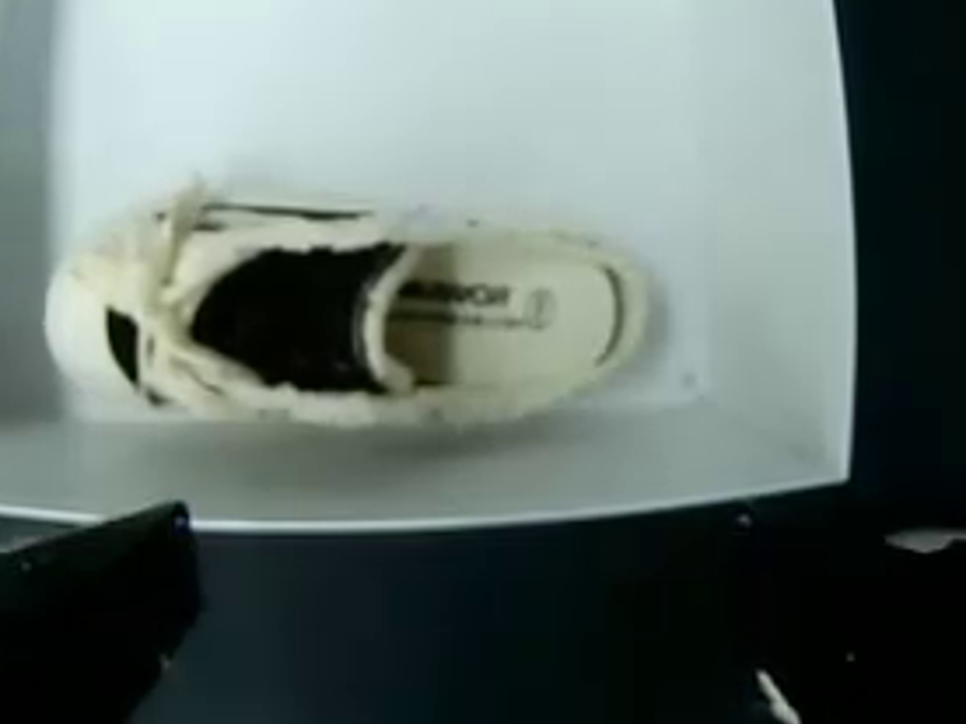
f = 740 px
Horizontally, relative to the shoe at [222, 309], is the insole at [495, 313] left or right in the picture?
right
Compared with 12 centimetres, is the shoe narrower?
yes
